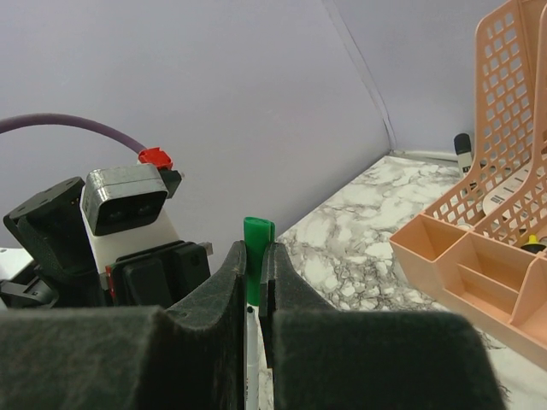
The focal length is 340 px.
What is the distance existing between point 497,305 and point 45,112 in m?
0.764

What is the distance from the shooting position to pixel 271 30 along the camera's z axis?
2.359 ft

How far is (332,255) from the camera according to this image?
0.646m

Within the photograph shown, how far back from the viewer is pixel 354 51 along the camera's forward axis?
786 millimetres

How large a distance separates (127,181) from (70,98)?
542 mm

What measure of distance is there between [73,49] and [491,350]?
78.0 cm

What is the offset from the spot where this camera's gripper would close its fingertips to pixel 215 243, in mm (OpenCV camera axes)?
(-133, 69, 643)

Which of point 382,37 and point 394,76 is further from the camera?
point 394,76

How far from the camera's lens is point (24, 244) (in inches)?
10.32

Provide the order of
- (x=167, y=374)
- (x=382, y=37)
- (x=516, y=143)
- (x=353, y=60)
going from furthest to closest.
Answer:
1. (x=353, y=60)
2. (x=382, y=37)
3. (x=516, y=143)
4. (x=167, y=374)

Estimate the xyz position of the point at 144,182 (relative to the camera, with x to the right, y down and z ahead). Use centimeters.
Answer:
(-7.8, -1.4, 20.0)

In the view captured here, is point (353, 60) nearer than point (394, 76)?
No

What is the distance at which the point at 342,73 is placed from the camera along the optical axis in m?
0.800

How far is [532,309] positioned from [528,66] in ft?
1.135

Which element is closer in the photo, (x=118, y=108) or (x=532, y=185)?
(x=532, y=185)

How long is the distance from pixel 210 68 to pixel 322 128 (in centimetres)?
29.4

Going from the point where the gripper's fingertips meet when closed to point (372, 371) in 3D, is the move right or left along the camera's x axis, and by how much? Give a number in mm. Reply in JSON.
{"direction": "right", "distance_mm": 16}

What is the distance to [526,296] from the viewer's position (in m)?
0.337

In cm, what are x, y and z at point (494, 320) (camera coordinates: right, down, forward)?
(23.4, 12.2, 35.4)

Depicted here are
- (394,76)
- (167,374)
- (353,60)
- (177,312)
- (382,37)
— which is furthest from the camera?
(353,60)

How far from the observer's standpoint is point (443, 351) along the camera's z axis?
32 millimetres

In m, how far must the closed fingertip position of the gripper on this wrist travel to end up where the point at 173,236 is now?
0.114

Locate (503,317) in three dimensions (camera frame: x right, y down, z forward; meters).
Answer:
(0.259, 0.125, 0.377)

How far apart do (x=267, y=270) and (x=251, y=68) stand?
695 millimetres

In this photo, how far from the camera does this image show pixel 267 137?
0.773 m

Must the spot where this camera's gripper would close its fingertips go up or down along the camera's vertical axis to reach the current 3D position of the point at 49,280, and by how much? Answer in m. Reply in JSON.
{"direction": "down", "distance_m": 0.044}

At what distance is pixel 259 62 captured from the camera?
2.383ft
